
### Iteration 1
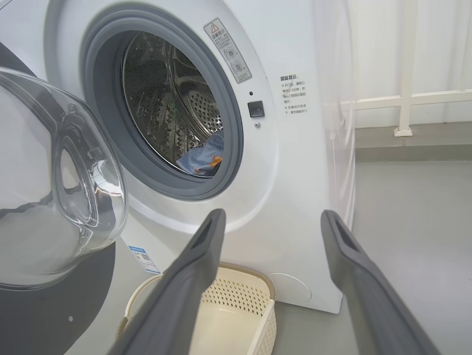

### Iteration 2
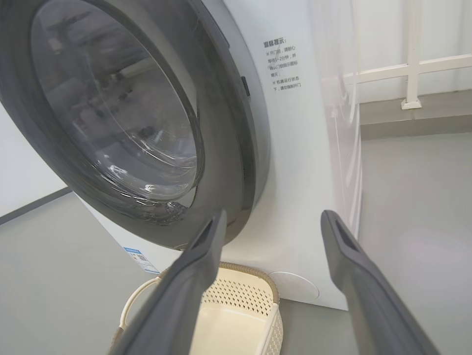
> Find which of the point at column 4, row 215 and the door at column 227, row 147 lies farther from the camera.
The point at column 4, row 215.
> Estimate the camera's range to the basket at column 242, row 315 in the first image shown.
56.6 centimeters.
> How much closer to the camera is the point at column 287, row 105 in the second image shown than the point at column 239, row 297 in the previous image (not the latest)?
30.1 centimeters.
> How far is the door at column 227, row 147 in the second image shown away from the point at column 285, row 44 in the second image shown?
11.5 centimeters.
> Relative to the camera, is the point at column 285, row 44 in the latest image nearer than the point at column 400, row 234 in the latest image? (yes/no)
Yes.
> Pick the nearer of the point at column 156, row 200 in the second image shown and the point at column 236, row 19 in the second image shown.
The point at column 236, row 19 in the second image shown.
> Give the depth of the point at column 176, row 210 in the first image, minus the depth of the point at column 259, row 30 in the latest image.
32.5 centimeters.
